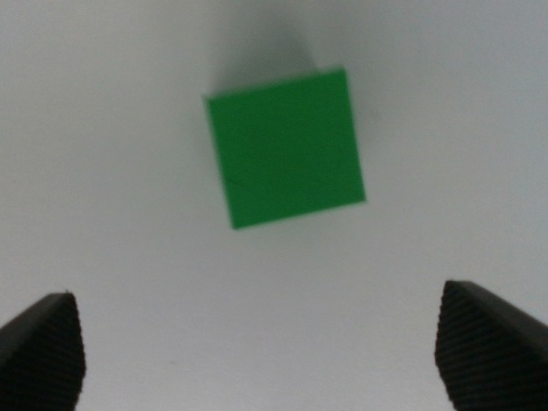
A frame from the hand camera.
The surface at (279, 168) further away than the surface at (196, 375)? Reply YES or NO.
NO
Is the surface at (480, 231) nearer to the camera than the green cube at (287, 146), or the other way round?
the green cube at (287, 146)
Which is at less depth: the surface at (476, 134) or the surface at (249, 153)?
the surface at (249, 153)
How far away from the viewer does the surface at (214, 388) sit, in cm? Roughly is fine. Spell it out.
twenty-four centimetres
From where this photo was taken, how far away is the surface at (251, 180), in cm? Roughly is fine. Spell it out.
eighteen centimetres
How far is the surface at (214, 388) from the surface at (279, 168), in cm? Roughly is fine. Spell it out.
twelve centimetres
